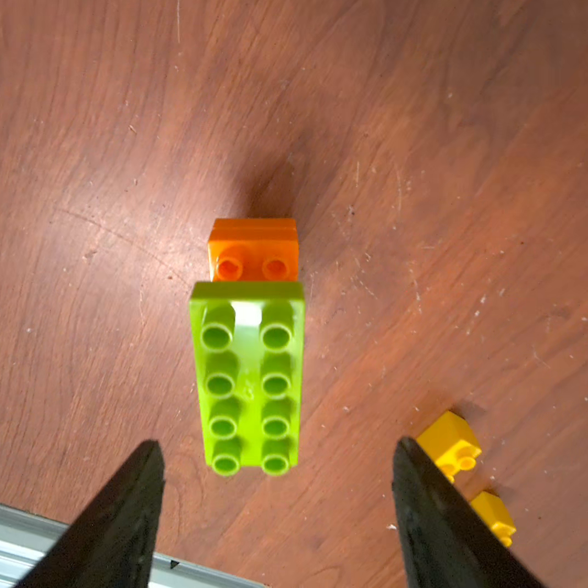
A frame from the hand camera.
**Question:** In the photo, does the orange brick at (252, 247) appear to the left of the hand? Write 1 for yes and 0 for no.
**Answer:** 1

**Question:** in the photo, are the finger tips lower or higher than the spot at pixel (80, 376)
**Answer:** lower

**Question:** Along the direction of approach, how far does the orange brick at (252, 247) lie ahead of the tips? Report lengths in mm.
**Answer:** 52

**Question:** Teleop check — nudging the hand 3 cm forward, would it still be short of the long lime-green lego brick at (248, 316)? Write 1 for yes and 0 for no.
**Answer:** 0

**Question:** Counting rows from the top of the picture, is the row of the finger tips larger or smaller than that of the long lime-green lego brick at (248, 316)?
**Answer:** larger

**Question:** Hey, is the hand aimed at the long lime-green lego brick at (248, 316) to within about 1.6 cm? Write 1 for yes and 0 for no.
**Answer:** 0

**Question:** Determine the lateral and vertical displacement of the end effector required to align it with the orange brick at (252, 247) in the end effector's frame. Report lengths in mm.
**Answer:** left 11, up 32

